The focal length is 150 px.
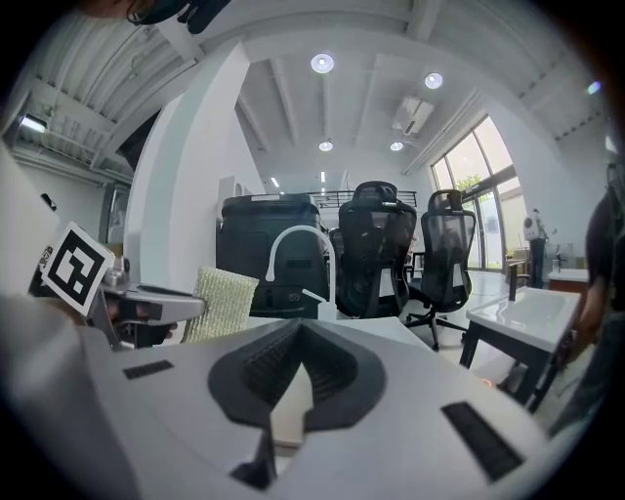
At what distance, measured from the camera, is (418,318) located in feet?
3.538

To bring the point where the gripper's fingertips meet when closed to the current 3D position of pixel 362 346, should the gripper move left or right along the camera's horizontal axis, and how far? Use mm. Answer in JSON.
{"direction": "right", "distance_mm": 36}

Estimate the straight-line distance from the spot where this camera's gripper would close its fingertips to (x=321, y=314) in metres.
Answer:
0.345

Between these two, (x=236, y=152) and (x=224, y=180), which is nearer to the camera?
(x=224, y=180)

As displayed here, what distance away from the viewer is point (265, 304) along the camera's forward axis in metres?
0.646

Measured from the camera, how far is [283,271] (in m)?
0.662

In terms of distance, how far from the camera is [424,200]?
4.797m

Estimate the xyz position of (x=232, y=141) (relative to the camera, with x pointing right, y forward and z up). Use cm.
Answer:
(-115.8, 188.6, 170.4)

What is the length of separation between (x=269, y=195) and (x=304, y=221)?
0.659 ft

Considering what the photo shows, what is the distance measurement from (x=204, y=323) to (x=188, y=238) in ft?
1.374

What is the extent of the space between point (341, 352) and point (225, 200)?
0.734 meters

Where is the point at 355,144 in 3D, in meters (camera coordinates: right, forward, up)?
(1.886, 4.770, 3.988)

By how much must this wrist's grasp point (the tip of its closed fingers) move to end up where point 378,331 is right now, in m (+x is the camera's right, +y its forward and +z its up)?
(0.241, 0.309, -0.216)

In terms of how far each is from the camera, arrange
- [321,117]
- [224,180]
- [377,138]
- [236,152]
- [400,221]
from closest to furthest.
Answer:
[400,221]
[224,180]
[236,152]
[321,117]
[377,138]

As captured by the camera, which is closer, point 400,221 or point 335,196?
point 400,221

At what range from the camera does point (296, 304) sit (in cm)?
66.0

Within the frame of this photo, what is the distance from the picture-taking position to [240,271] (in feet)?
2.150

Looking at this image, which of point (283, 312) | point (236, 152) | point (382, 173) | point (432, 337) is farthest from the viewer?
point (382, 173)

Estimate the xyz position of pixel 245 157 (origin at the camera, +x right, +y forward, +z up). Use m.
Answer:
(-1.109, 2.341, 1.669)

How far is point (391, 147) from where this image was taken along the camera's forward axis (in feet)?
15.111

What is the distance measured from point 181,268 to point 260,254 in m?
0.330

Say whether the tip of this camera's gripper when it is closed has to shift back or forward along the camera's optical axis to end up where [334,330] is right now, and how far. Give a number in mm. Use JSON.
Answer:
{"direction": "back", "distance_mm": 21}

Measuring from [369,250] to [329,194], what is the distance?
17.262 ft

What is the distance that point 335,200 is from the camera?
5.546m

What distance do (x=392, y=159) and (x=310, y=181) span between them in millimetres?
3528

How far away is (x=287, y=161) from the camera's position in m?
5.138

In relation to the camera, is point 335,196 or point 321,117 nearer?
point 321,117
